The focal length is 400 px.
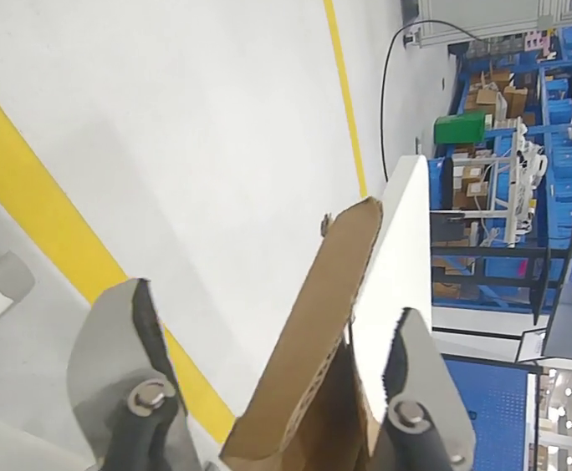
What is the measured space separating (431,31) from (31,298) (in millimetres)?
3005

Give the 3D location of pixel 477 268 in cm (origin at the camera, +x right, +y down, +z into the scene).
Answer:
(146.2, 24.4, 303.0)

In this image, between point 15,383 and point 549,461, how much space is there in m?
7.230

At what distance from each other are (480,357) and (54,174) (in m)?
4.122

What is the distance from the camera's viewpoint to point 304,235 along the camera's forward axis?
1588mm

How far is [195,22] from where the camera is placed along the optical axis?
1031mm

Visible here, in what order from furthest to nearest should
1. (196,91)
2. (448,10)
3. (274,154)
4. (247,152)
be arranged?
(448,10)
(274,154)
(247,152)
(196,91)

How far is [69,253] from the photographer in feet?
2.344

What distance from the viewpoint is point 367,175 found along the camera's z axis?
7.479 feet

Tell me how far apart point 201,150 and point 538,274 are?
2310 millimetres

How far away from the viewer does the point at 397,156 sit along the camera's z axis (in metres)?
2.873

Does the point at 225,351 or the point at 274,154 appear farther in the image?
the point at 274,154

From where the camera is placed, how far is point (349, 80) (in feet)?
6.503

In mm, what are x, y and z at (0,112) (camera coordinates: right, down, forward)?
(-428, -185, 629)

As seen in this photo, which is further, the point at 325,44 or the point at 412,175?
the point at 325,44

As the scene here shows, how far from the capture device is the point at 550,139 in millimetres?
3809

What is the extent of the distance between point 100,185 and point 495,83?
18.413ft

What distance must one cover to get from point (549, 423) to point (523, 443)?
10.180ft

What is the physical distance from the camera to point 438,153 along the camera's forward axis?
14.208 ft

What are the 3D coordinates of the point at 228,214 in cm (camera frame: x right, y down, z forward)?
(-15.9, -5.7, 114.9)

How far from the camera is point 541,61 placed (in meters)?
5.130

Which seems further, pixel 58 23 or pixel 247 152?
pixel 247 152

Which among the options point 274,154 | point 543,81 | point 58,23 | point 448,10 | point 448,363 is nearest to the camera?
point 58,23
